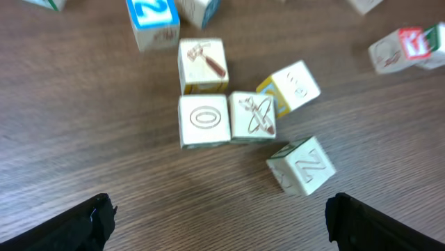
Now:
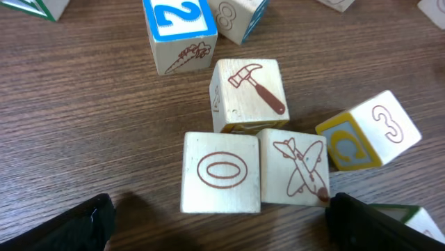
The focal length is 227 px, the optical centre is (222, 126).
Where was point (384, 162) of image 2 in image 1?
[291, 110]
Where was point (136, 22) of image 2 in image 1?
[121, 11]
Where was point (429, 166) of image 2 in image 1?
[338, 117]
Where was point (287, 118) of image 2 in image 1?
[227, 79]
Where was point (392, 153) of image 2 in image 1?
[298, 103]
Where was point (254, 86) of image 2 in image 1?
[204, 58]
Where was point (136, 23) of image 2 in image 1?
[121, 12]
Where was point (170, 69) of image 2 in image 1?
[148, 47]
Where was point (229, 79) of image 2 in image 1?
[188, 54]
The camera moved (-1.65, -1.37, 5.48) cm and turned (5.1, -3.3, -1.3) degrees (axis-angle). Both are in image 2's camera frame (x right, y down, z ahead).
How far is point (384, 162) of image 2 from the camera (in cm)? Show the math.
Same point in image 1: (291, 110)
Lens distortion: small
Corrected for the turn = (291, 110) rotated by (-5.1, 3.3, 1.3) degrees = (306, 132)
Parallax in x = 306 - 384 = -78 px
Pixels from centre = 306 - 222 = 84 px
Depth = (focal length * move right - pixels from centre * move ahead) / parallax = (227 * (-1.65) - 84 * 5.48) / (-78) = (-374.55 - 460.32) / (-78) = -834.87 / (-78) = 10.7 cm
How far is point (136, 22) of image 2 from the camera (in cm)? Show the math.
Same point in image 1: (121, 11)
Lens distortion: small
Corrected for the turn = (121, 11) rotated by (-5.1, 3.3, 1.3) degrees = (142, 36)
Parallax in y = 36 - 22 = 14 px
Pixels from centre = 36 - 126 = -90 px
Depth = (focal length * move down - pixels from centre * move ahead) / parallax = (227 * (-1.37) - (-90) * 5.48) / 14 = (-310.99 - (-493.2)) / 14 = 182.21 / 14 = 13.0 cm
